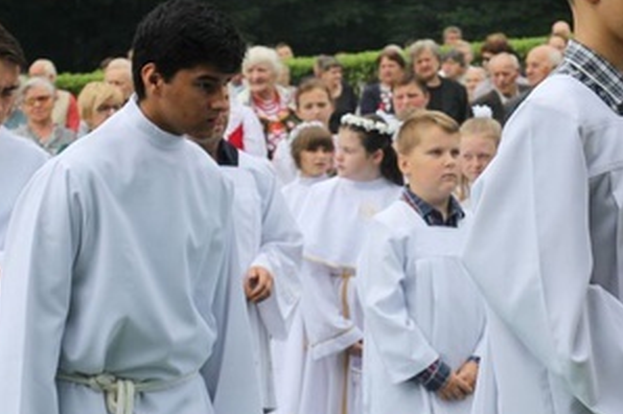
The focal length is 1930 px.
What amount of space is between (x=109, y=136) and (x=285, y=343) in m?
6.12

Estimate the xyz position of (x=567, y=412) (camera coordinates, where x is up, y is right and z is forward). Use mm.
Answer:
(-481, 598, 4497)

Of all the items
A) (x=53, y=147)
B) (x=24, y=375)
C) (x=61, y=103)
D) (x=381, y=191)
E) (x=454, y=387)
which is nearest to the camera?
(x=24, y=375)

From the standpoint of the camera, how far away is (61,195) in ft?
17.4

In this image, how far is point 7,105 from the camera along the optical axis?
7.06 metres

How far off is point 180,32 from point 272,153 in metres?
8.82

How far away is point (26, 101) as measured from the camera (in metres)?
12.8

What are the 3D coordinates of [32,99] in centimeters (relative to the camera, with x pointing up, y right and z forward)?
(70, -182, 1273)

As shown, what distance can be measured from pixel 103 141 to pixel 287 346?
19.7ft

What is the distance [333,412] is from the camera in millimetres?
9770

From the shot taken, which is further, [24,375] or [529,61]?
[529,61]

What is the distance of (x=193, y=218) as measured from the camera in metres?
5.56

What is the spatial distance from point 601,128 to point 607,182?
13cm

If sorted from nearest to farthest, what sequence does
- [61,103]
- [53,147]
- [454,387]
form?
[454,387] → [53,147] → [61,103]

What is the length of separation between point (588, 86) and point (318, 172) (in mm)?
6832

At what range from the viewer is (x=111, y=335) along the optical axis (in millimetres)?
5350

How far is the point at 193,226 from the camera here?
5556mm

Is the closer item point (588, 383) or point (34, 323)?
point (588, 383)

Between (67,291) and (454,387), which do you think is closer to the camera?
(67,291)

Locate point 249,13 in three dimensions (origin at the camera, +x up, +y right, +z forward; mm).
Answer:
(4612, -1468, 46244)

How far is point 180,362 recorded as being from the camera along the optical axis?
551 cm

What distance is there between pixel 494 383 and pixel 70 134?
334 inches

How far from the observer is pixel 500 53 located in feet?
57.4
